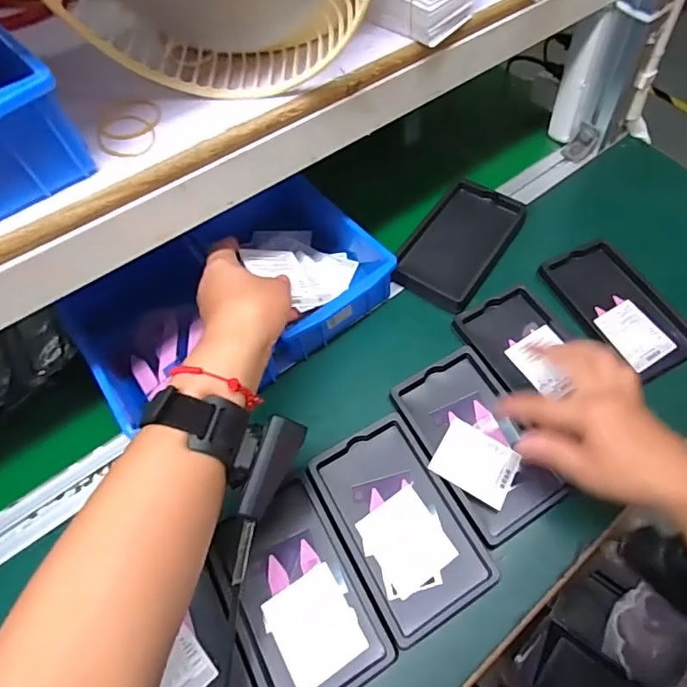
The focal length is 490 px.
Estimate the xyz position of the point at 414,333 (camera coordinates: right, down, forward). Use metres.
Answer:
(0.076, -0.010, 0.511)

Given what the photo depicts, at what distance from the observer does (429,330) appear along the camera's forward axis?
0.508 metres

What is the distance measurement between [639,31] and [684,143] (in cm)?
164.4

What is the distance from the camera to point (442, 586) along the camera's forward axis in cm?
38.7

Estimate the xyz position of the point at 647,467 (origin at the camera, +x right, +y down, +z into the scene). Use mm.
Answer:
(209, 85, 318)

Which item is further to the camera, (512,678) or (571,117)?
(512,678)

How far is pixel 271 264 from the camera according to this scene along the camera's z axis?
0.452 m

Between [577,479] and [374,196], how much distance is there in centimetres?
73.2

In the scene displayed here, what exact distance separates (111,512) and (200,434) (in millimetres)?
58

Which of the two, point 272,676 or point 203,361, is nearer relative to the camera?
point 203,361

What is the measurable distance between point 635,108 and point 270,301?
53.8 cm

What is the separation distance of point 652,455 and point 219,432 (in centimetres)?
28.8

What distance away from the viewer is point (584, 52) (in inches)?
20.07

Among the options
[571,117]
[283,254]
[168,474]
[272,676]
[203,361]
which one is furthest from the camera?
[571,117]

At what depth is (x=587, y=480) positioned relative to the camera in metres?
0.339

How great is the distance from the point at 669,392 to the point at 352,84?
650 mm

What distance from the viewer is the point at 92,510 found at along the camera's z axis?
27.9 cm

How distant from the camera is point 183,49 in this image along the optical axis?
0.350 metres

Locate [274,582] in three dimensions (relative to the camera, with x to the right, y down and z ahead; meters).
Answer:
(-0.051, 0.185, 0.402)

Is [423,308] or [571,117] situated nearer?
[423,308]

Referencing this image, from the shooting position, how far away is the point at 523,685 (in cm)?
64.2

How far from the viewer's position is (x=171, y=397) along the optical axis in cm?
31.4

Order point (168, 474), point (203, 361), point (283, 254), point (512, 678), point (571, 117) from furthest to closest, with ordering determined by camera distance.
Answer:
point (512, 678) → point (571, 117) → point (283, 254) → point (203, 361) → point (168, 474)
